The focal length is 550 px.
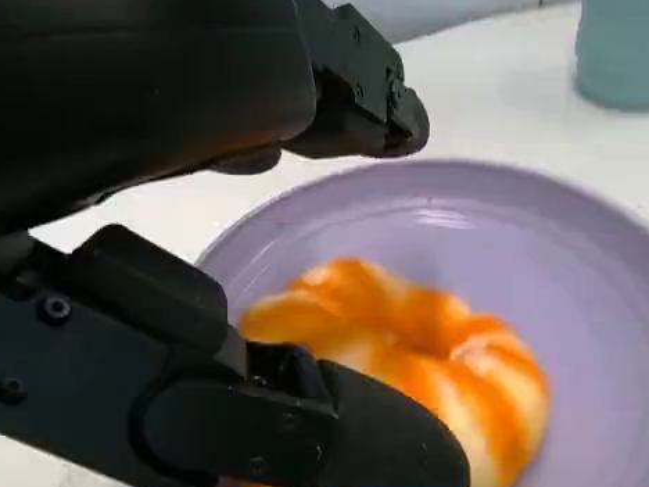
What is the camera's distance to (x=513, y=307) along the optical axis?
0.742 feet

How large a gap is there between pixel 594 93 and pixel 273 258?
232 millimetres

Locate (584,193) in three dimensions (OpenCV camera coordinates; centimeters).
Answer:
(11.3, -2.2, 23.8)

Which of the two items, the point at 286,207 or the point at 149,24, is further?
the point at 286,207

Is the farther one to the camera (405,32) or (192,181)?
(405,32)

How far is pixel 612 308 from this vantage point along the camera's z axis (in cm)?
21.4

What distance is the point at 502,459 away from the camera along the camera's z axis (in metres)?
0.154

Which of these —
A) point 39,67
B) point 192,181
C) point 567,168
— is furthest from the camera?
point 192,181

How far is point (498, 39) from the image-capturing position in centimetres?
43.2

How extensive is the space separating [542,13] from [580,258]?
307 millimetres

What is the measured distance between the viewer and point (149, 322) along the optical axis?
0.296 feet

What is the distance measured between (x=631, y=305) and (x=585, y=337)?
22mm

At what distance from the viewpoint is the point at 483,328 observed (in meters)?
0.183

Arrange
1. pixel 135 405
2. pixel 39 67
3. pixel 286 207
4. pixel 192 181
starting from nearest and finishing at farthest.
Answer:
pixel 39 67
pixel 135 405
pixel 286 207
pixel 192 181

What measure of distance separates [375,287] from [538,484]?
0.274 feet

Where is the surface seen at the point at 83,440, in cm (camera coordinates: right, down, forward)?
(-3.8, 3.1, 8.4)

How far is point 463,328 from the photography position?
18.4 centimetres

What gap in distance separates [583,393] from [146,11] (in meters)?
0.190

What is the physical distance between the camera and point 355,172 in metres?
0.274

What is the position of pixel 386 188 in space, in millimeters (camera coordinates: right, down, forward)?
(31, -28, 276)

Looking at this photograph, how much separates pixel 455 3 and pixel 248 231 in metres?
0.310

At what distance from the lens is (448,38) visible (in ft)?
1.458
